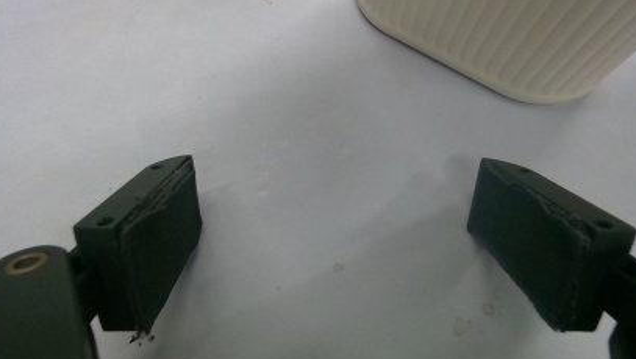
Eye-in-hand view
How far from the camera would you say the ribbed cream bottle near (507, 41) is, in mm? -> Roughly 114 millimeters from the viewpoint.
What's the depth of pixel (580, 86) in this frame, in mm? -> Its depth is about 121 millimeters.
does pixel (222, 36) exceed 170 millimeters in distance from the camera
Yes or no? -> No.
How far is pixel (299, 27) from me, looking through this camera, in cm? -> Maybe 13.4 centimeters.
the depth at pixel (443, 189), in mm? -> Looks like 107 millimeters.
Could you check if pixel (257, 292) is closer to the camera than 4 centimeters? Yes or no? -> No.
